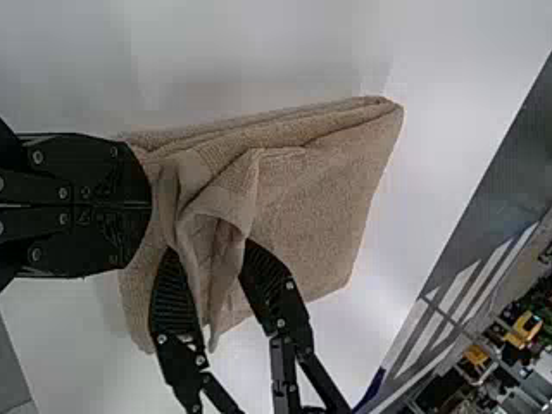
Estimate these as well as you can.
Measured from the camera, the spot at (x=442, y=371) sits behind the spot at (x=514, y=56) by 718 centimetres.
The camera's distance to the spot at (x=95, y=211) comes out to 15 centimetres.
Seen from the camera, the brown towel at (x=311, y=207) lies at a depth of 29 centimetres.
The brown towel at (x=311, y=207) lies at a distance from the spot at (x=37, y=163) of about 20 centimetres.
